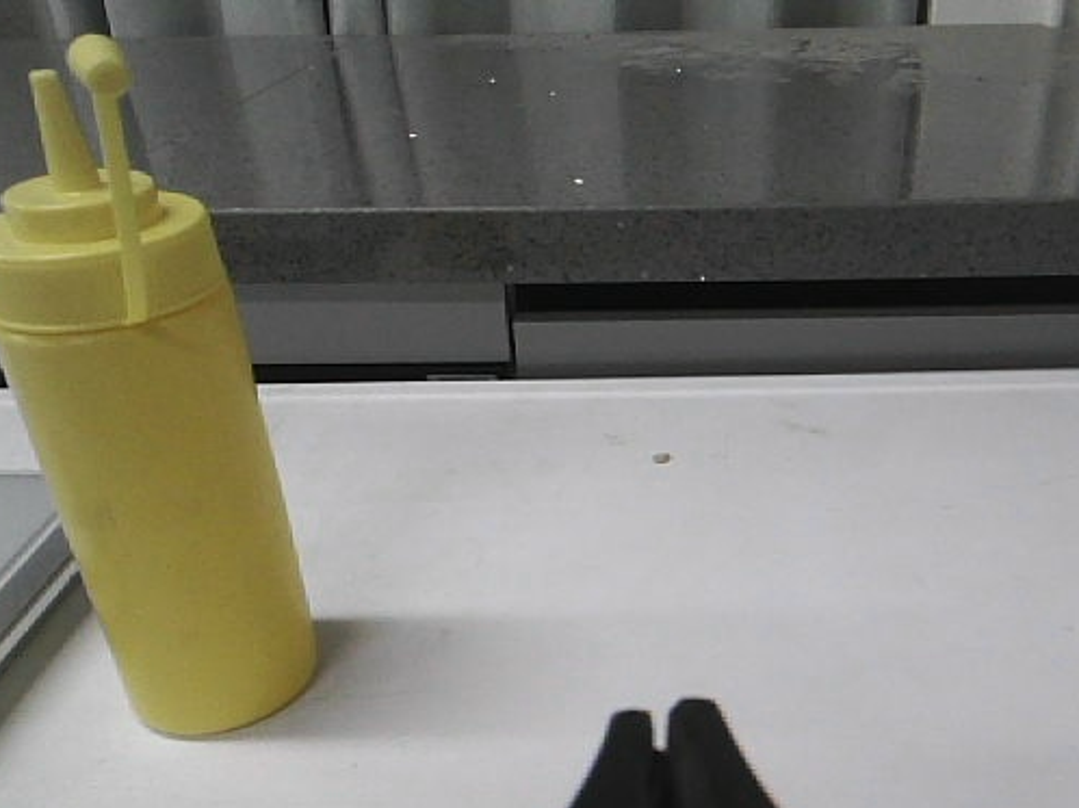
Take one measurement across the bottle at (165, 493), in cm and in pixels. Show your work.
True size ≈ 20.1 cm
Edge pixels: (39, 71), (236, 729)
Apparent size = √((236 - 39)² + (729 - 71)²) = 687 px
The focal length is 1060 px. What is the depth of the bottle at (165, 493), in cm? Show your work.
Distance from the camera = focal length × true size / apparent size = 1060 × 20.1 / 687 = 31.0 cm
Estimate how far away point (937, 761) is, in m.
0.337
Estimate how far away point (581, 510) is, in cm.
47.0
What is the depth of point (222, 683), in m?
0.343
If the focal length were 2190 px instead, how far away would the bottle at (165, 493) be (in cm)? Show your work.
Distance from the camera = focal length × true size / apparent size = 2190 × 20.1 / 687 = 64.1 cm
